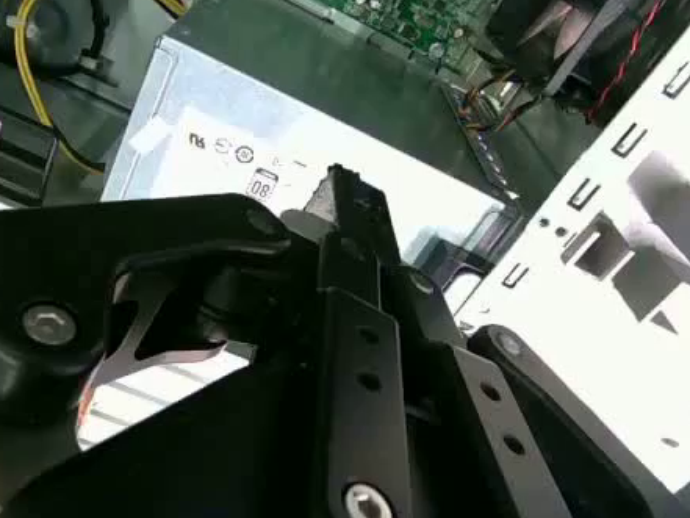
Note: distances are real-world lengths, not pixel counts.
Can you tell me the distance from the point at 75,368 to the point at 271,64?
17.6 centimetres

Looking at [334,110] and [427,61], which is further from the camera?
[427,61]

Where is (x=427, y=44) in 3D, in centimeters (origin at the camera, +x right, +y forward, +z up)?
(4.5, 33.9, 11.7)

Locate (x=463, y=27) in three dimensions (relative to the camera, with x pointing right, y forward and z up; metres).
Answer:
(0.063, 0.333, 0.124)

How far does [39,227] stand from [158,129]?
0.436ft

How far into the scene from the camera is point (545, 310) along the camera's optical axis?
0.453m

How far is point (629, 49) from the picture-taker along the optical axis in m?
0.195

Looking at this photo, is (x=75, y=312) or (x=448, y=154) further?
(x=448, y=154)

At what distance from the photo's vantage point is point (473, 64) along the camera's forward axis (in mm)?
333

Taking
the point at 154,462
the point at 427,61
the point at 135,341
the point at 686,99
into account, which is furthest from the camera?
the point at 427,61

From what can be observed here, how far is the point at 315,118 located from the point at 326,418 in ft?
0.495

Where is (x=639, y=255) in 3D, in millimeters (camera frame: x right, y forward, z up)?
(193, 421, 2)

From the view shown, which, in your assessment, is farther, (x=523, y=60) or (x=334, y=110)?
(x=523, y=60)

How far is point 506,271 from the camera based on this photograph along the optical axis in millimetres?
229

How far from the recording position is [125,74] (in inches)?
13.90

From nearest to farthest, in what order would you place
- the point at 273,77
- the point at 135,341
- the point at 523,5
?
the point at 135,341 → the point at 273,77 → the point at 523,5

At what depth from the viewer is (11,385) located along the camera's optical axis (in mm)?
68

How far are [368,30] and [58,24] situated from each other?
0.575 feet

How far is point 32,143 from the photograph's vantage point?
22.0 centimetres

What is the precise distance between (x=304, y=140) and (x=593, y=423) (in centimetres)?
13.7

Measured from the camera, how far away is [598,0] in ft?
0.666

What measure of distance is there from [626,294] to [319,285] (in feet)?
1.210

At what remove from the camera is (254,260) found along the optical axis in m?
0.111
